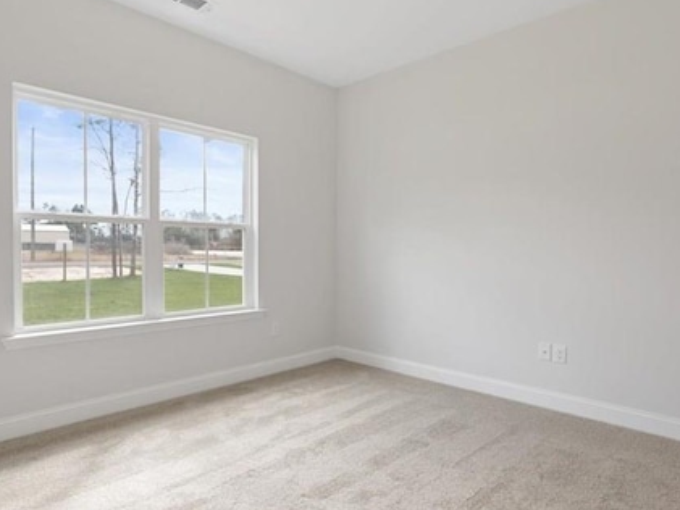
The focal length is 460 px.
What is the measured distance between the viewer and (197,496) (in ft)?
6.67

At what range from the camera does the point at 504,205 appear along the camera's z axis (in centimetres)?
362

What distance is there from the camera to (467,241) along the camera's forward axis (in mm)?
3820

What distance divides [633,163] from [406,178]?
1.69 m

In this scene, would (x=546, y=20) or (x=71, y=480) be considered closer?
(x=71, y=480)

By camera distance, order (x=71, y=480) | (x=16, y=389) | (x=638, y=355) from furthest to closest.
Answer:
1. (x=638, y=355)
2. (x=16, y=389)
3. (x=71, y=480)

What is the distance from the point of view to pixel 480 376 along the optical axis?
12.2ft

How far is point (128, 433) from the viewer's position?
265 cm

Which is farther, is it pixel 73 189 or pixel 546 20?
pixel 546 20

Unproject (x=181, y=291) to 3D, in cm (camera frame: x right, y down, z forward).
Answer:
(-125, 29, 351)

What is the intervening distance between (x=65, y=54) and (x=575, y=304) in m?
3.73

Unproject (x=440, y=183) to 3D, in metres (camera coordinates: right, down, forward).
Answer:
(0.83, -0.61, 3.98)

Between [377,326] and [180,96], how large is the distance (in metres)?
2.64

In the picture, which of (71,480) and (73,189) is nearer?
(71,480)

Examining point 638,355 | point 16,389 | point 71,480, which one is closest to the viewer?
point 71,480

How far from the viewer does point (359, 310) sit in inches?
178

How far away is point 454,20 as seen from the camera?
341 cm

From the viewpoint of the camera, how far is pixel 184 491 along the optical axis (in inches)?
81.3

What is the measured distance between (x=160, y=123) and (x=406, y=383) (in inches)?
112

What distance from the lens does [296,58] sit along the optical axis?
395 cm

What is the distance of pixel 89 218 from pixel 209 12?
165cm

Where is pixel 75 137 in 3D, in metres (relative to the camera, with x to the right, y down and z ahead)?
(-1.76, -0.78, 2.90)

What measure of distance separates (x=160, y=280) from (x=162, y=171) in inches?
32.2
